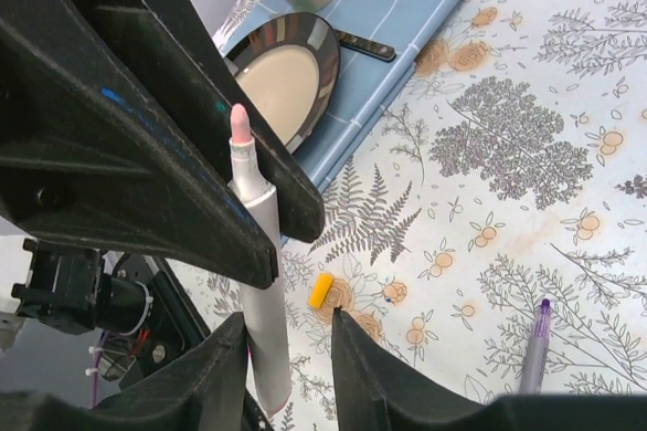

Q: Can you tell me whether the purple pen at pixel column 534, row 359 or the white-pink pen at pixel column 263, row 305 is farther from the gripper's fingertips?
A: purple pen
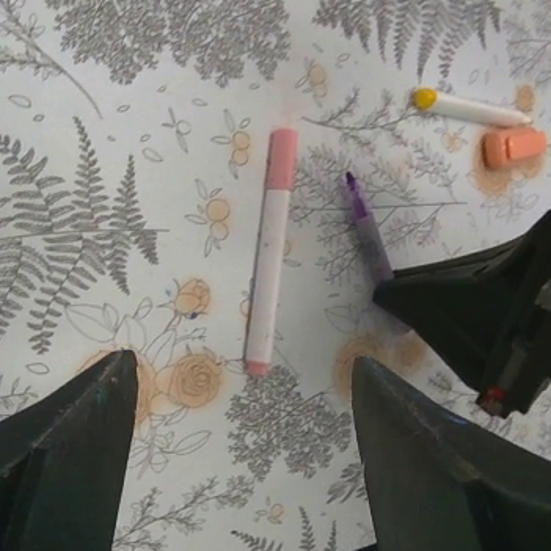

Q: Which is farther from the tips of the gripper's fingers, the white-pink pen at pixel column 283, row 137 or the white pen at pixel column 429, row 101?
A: white pen
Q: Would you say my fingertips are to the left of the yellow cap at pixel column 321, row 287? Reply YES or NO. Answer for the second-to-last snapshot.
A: YES
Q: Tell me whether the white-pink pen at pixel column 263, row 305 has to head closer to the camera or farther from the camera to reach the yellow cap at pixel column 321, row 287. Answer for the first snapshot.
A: farther
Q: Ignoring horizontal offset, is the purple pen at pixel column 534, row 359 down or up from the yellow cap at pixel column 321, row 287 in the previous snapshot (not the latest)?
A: down
